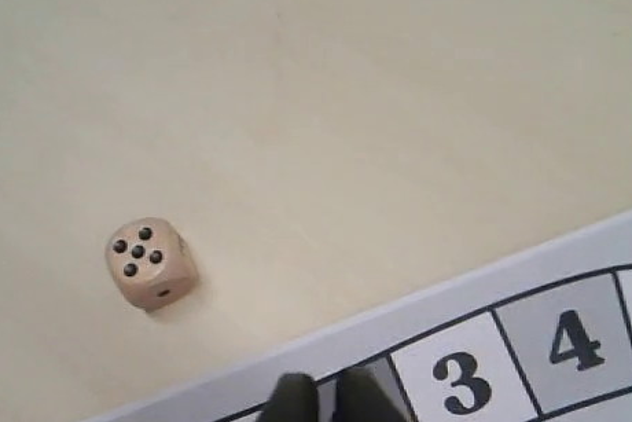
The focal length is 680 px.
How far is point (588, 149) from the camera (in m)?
0.29
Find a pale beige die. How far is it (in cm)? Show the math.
Location: (151, 265)
Edge pixels: (130, 223), (170, 303)
Size in the image = √((170 - 130)² + (303 - 223)²) = 89 px
Physical size ≈ 3.8 cm
Depth = focal length · physical size / size in the image = 680 · 3.8 / 89 = 29.0 cm
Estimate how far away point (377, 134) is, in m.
0.31
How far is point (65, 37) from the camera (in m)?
0.34
